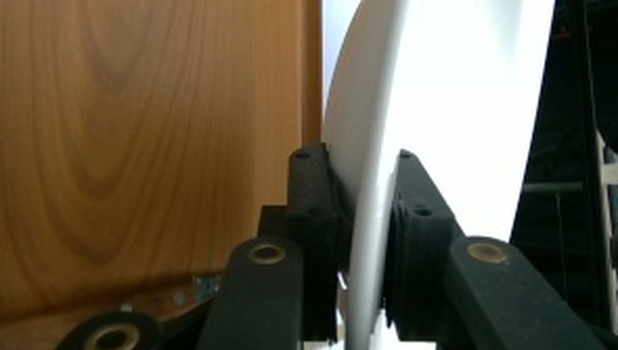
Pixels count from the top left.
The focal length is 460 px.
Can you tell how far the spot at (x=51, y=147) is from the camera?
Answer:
172 mm
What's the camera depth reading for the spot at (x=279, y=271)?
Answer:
68 mm
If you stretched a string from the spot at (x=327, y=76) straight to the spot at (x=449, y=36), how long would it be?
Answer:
183 mm
